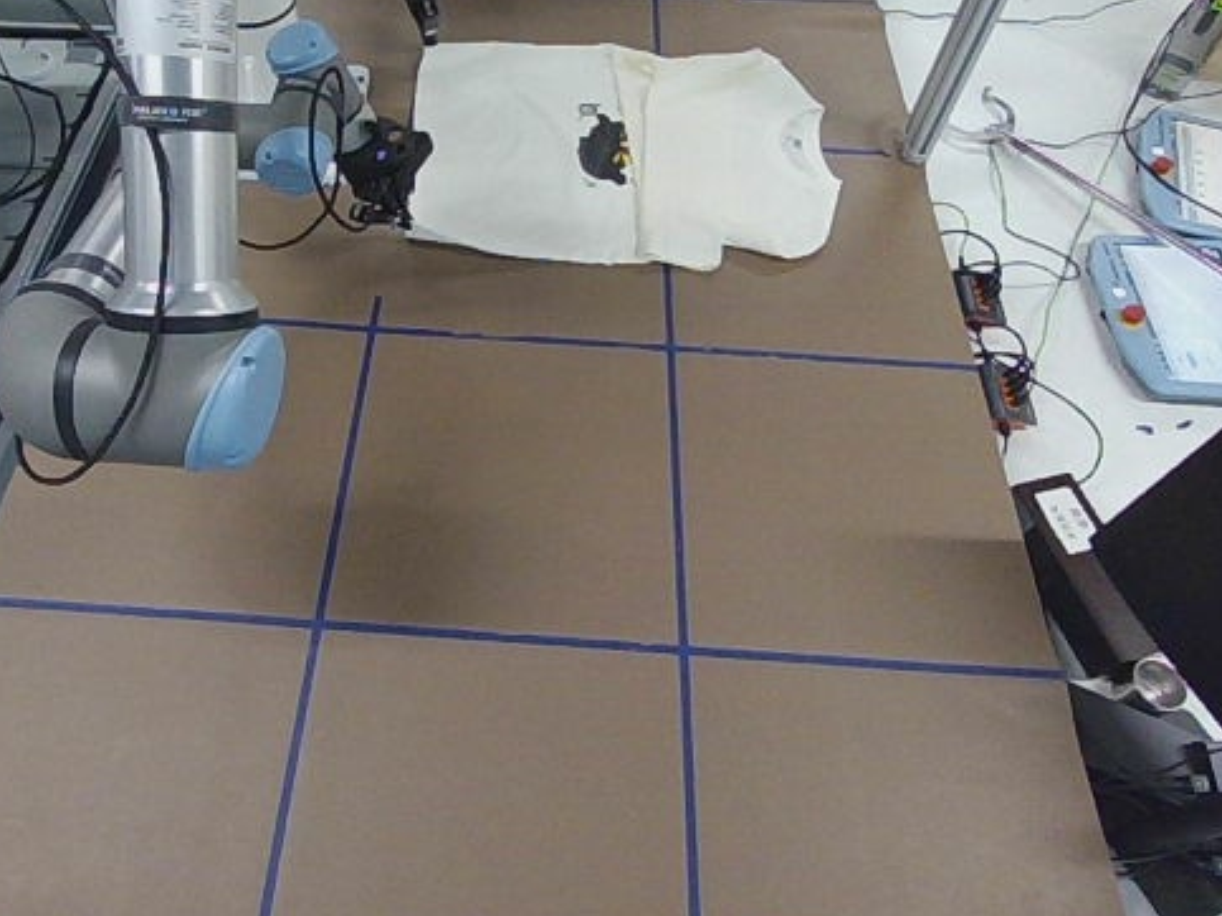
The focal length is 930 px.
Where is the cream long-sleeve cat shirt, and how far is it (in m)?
(557, 153), 1.453 m
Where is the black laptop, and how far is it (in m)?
(1203, 800), 0.977 m
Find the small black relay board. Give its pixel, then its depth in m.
(980, 292), 1.382 m
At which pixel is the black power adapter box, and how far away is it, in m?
(1063, 509), 1.146 m
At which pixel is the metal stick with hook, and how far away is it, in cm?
(1005, 132), 163.3 cm
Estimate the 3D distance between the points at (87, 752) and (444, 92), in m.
1.076
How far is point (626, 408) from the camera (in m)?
1.186
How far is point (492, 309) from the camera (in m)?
1.278
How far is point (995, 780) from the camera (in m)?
0.932
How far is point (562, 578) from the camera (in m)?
1.056
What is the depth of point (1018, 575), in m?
1.060
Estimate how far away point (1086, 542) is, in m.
1.103
